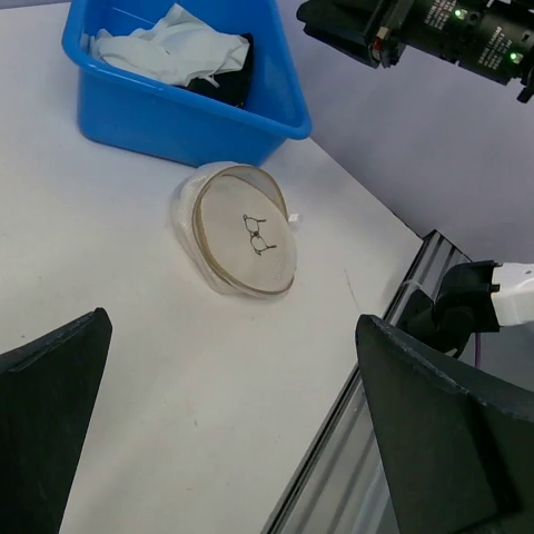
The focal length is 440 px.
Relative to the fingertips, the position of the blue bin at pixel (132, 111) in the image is higher.
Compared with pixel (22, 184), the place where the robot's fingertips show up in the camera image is lower.
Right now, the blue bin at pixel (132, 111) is 16.9 inches from the gripper tips.
